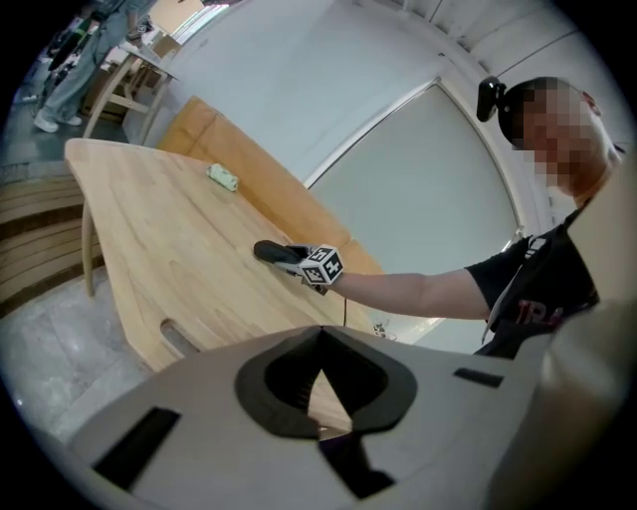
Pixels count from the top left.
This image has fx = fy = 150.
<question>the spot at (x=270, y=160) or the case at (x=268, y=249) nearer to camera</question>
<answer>the case at (x=268, y=249)</answer>
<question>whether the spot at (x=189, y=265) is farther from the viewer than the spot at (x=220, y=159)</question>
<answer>nope</answer>
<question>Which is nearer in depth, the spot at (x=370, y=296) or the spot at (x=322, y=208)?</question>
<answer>the spot at (x=370, y=296)</answer>
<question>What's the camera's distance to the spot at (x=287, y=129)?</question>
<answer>70.6 centimeters</answer>
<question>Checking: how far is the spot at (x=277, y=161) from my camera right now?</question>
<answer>72.9 centimeters</answer>
